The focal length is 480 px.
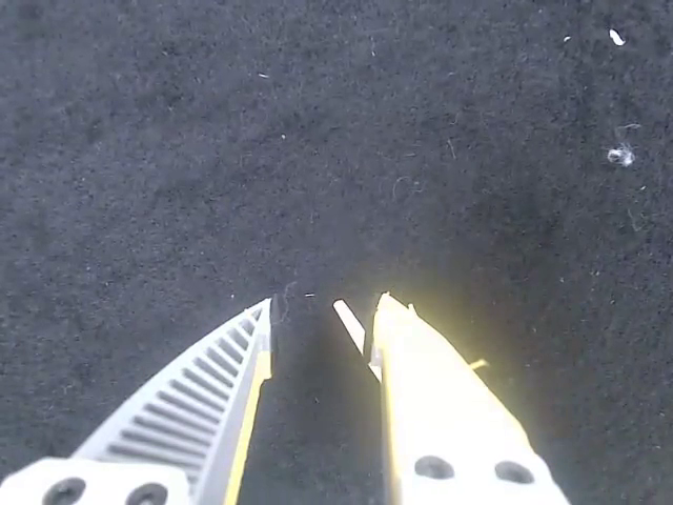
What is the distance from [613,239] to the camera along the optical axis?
6.61 inches

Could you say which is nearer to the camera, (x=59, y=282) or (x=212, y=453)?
(x=212, y=453)

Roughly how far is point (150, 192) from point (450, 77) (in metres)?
0.10

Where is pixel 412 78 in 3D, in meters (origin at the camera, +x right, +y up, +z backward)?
(0.027, 0.051, -0.146)

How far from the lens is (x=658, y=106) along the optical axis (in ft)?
0.52

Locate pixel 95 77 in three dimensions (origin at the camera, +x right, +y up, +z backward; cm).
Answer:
(-6.7, 4.9, -14.0)

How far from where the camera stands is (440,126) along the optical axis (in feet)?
0.49

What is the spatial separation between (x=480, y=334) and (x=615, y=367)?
0.06m

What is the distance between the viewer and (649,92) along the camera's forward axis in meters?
0.15

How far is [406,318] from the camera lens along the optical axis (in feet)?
0.42

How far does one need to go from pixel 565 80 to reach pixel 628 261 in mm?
69

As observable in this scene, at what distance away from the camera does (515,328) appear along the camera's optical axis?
0.17m

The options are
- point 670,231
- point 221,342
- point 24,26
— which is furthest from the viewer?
point 670,231

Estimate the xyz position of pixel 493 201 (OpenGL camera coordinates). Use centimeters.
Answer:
(5.6, 1.5, -15.9)

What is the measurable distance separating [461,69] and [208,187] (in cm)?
8.5

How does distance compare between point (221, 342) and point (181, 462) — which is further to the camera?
point (221, 342)

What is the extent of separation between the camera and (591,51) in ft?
0.49

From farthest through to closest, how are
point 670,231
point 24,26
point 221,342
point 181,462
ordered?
point 670,231 > point 24,26 > point 221,342 > point 181,462

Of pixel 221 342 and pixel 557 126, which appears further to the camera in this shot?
pixel 557 126

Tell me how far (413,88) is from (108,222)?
0.10 m

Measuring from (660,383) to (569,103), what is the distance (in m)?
0.12

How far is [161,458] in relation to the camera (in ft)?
0.25

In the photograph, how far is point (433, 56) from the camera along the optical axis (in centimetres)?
14.4
